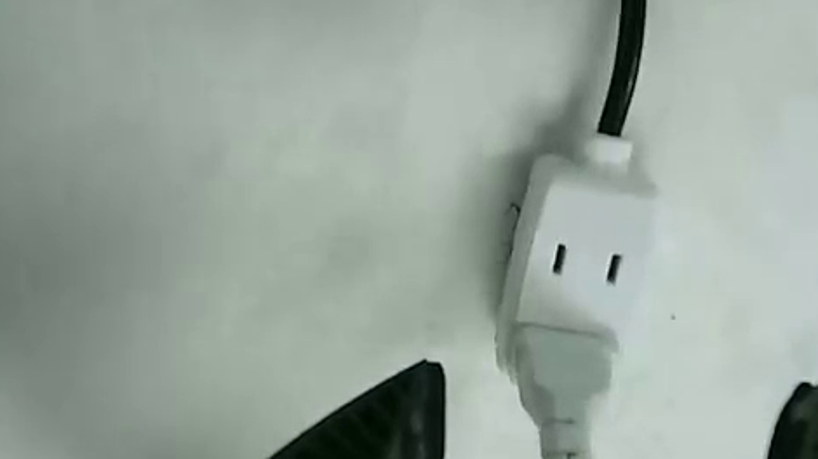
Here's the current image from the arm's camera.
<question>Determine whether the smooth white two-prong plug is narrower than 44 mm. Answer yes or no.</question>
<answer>yes</answer>
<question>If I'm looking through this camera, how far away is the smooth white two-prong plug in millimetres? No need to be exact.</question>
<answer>173 mm</answer>
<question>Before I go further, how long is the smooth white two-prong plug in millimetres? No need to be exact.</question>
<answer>65 mm</answer>
